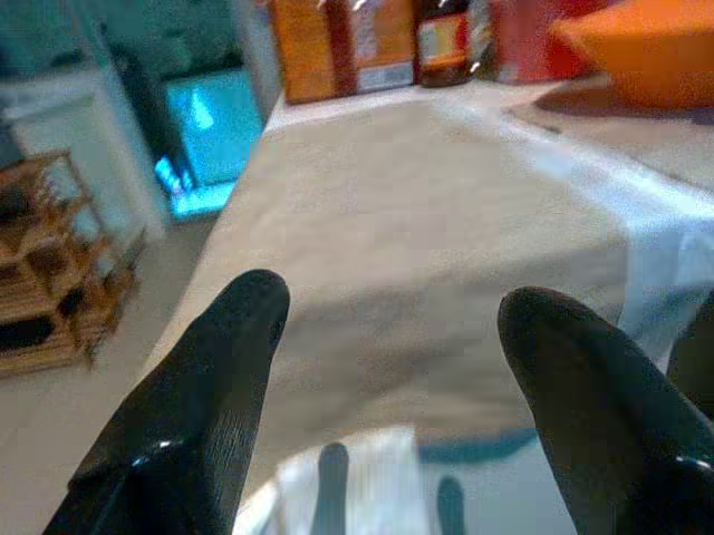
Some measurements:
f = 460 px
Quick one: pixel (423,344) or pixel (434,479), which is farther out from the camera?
pixel (434,479)

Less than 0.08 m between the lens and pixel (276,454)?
no

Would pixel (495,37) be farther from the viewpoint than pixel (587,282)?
yes

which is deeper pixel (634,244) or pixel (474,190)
pixel (474,190)

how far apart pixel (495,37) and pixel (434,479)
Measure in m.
about 0.411 m

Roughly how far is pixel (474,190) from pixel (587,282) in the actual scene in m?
about 0.074 m

